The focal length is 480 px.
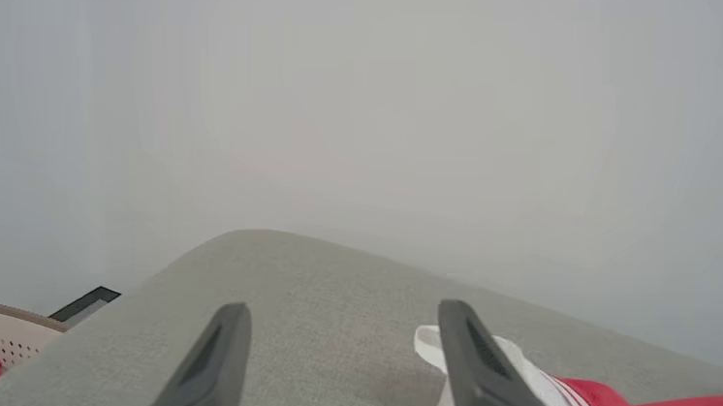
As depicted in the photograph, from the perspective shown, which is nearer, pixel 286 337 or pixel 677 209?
pixel 286 337

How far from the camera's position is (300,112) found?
2.126ft

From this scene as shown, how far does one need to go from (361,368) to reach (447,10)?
1.411ft

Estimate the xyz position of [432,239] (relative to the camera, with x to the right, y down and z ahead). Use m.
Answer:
(0.100, 0.052, 0.674)

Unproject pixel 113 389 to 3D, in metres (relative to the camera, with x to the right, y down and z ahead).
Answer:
(-0.147, 0.110, 0.269)

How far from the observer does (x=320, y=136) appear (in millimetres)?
655

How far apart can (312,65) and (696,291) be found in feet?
1.922

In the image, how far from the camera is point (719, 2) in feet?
1.637

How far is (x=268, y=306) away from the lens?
0.357 metres

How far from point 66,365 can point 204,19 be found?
48.5 centimetres

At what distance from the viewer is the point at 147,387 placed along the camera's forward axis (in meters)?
0.273

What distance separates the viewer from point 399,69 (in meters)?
0.597

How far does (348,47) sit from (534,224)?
33.2 cm

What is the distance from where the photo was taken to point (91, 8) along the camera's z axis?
0.658 meters

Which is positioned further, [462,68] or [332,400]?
[462,68]

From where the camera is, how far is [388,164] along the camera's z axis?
648mm

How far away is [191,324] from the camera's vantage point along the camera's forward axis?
329mm

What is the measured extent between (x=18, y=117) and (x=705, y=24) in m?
0.882

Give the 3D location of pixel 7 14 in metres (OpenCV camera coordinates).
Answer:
(-0.469, -0.251, 0.618)

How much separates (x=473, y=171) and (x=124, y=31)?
51.4 cm

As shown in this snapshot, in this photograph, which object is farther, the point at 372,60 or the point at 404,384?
the point at 372,60
